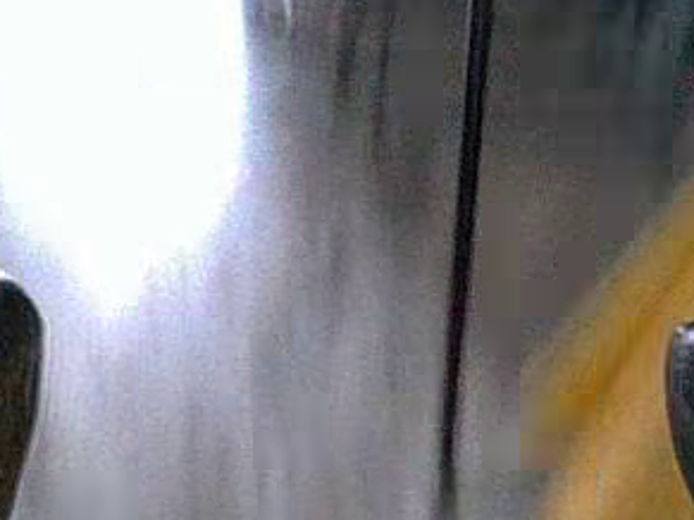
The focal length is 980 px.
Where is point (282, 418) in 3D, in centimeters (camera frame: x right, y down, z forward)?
(-6.8, 16.6, 101.2)

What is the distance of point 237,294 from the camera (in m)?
1.147

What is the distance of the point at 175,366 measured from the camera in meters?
1.049

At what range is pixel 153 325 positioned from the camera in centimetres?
108.9

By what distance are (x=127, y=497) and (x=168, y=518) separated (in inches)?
1.82

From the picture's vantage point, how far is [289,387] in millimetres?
1044

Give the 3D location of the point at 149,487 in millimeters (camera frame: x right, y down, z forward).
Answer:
(-192, 221, 930)

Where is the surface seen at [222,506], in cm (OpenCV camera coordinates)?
(-11.9, 23.7, 92.4)

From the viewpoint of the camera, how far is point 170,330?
108.9 centimetres

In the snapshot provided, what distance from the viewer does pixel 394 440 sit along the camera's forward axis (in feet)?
3.304

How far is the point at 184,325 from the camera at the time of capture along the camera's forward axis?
1.095 meters

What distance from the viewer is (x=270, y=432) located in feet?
3.269

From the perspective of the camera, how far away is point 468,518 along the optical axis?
0.945 metres
